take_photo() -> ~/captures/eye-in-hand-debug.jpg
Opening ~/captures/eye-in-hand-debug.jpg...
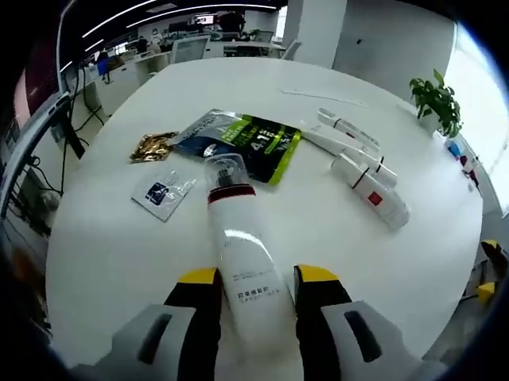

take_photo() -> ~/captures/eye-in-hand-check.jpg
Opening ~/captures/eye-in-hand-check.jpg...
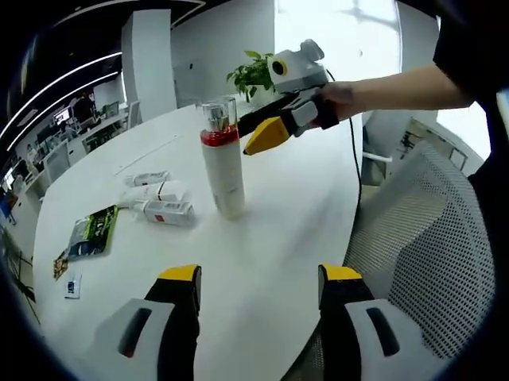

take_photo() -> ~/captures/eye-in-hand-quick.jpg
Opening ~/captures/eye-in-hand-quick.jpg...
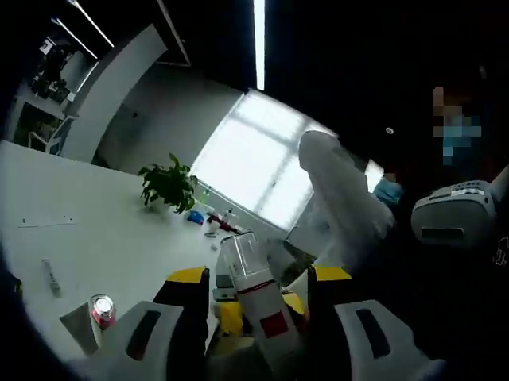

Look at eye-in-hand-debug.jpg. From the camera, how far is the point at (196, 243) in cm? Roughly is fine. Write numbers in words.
Fourteen centimetres.
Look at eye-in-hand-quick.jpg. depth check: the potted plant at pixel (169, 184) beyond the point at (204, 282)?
Yes.
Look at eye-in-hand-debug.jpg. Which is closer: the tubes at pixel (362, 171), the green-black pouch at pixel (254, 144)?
The tubes.
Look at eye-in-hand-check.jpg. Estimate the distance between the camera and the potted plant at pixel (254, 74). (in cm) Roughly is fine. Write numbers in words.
Seventy-five centimetres.
